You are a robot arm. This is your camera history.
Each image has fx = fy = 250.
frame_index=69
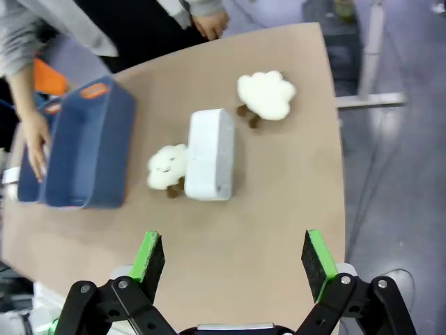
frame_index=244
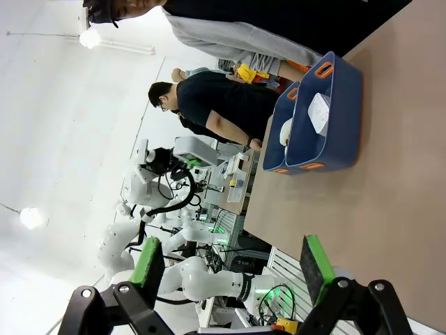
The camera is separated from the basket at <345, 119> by 19.2 inches.
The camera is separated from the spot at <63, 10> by 123.2 inches.
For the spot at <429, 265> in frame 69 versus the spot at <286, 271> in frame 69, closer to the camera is the spot at <286, 271> in frame 69.
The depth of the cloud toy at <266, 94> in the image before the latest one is 15.0 inches.
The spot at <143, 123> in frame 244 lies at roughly 175.1 inches from the camera.
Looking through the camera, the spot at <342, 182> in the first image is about 13.5 inches away.
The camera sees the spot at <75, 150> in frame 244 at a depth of 158.3 inches.
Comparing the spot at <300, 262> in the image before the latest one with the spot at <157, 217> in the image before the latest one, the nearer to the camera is the spot at <300, 262> in the image before the latest one.
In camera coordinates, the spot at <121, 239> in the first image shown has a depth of 18.5 inches.
